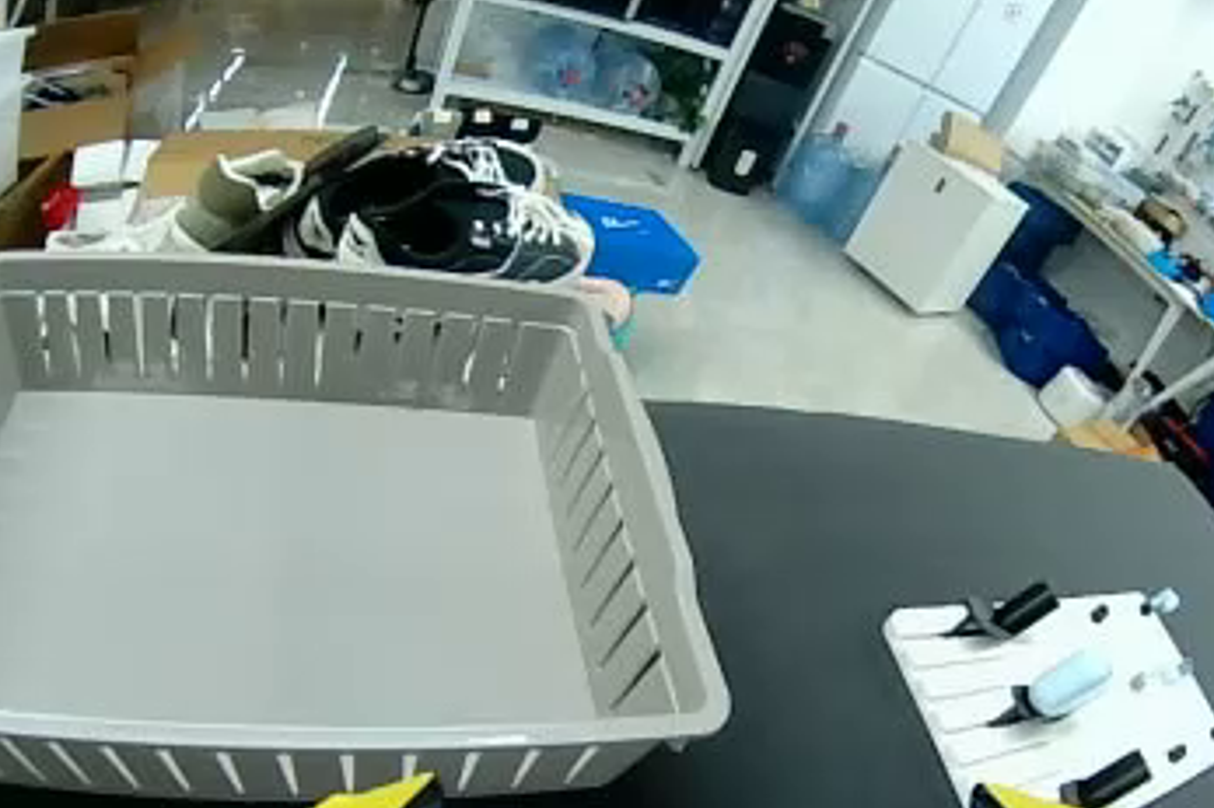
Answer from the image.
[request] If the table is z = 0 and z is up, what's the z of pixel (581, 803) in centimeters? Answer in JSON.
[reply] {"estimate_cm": 0.0}
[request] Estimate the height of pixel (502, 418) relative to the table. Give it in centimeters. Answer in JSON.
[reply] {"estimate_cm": 0.0}
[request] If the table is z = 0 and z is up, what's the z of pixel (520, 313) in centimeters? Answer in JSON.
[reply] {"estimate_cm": 6.6}
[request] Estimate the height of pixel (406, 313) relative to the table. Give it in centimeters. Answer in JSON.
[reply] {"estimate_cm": 5.9}
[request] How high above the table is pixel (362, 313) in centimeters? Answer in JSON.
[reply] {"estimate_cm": 5.7}
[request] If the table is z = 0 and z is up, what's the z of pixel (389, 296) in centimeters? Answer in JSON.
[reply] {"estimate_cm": 6.6}
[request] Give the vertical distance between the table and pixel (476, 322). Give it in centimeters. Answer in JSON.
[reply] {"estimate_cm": 5.8}
